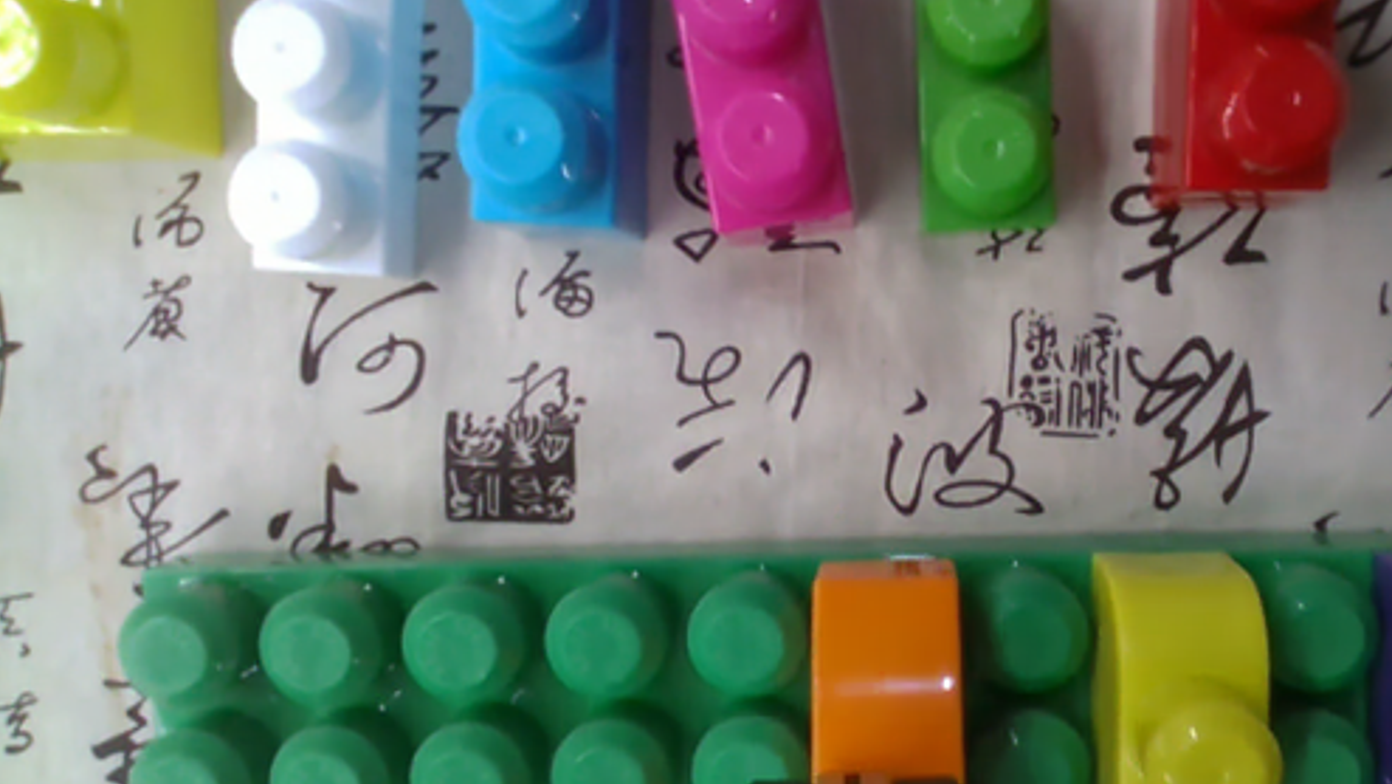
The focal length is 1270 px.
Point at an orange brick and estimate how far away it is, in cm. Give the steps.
Pixel: (883, 602)
Opposite edges: (812, 669), (959, 669)
Size in pixels = 959 - 812 = 147 px
Physical size ≈ 3.1 cm
Distance from the camera = focal length × physical size / size in pixels = 1270 × 3.1 / 147 = 26.8 cm
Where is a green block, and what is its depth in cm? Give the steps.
Pixel: (965, 86)
Opposite edges: (920, 92), (1050, 88)
Size in pixels = √((1050 - 920)² + (92 - 88)²) = 130 px
Physical size ≈ 2.9 cm
Distance from the camera = focal length × physical size / size in pixels = 1270 × 2.9 / 130 = 28.3 cm
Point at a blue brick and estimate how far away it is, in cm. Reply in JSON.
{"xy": [559, 1], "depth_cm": 25.5}
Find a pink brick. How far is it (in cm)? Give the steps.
Pixel: (776, 190)
Opposite edges: (692, 98), (829, 74)
Size in pixels = √((829 - 692)² + (98 - 74)²) = 139 px
Physical size ≈ 2.9 cm
Distance from the camera = focal length × physical size / size in pixels = 1270 × 2.9 / 139 = 26.5 cm
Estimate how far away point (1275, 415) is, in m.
0.315
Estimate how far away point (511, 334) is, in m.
0.314
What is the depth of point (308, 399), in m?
0.315
